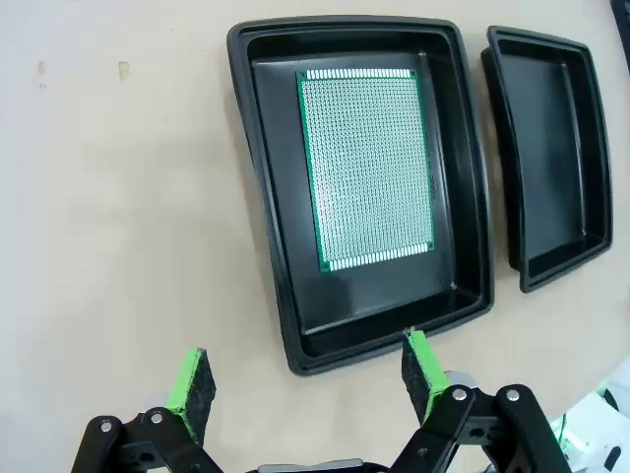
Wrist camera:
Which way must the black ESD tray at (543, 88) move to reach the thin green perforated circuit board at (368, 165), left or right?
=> Left
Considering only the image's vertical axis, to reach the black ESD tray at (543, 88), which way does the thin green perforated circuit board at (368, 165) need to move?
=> Up
